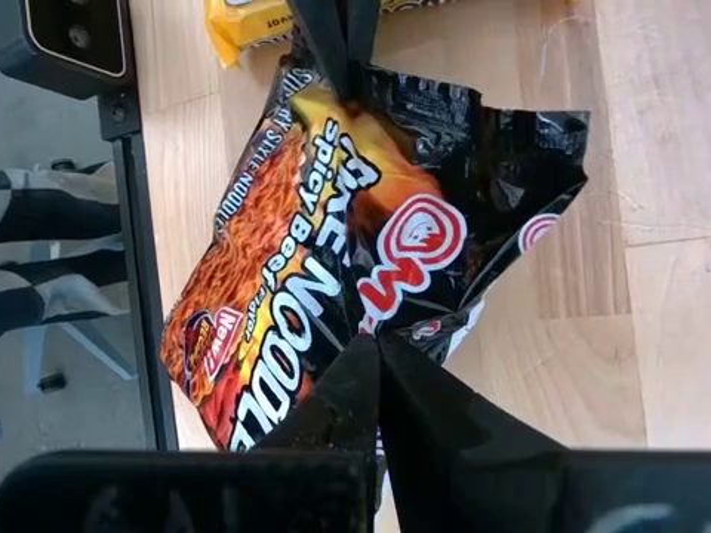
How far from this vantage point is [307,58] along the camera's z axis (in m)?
0.159

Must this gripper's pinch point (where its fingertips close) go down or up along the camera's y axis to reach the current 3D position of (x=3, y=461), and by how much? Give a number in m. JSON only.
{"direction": "down", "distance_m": 0.602}

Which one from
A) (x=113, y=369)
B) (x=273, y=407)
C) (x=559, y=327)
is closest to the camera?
(x=273, y=407)

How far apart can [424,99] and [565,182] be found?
0.040 metres

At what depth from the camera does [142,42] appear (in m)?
0.212

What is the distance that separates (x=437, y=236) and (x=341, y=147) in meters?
0.042

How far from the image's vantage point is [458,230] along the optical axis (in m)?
0.113

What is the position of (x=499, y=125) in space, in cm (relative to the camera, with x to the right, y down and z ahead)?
(3.3, -3.3, 11.4)

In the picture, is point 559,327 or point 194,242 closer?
point 559,327

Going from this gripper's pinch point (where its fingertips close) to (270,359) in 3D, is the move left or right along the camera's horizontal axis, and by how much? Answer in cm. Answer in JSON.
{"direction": "left", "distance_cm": 2.8}

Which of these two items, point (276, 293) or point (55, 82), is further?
point (55, 82)

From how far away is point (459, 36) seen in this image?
166mm

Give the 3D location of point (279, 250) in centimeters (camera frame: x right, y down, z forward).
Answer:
(-2.3, -0.5, 14.3)

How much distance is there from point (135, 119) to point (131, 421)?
1273mm

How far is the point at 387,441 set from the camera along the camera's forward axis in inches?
3.52

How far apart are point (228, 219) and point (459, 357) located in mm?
95

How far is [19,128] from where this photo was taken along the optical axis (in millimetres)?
1355

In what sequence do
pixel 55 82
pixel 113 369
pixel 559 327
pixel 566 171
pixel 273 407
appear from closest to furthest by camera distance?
pixel 566 171 < pixel 273 407 < pixel 559 327 < pixel 55 82 < pixel 113 369

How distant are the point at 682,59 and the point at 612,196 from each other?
42mm

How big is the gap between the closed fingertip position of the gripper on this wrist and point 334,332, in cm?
1.7

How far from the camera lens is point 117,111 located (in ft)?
0.708

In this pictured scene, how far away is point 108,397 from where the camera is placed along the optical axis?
1.287 m

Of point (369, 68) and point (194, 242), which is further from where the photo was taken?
point (194, 242)

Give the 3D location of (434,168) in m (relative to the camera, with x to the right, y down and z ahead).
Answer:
(0.019, -0.024, 0.118)

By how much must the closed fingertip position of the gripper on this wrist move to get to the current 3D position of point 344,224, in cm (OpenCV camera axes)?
(-0.7, -3.0, 1.9)

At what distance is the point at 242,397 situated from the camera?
14.2cm

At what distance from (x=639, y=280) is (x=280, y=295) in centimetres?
10.9
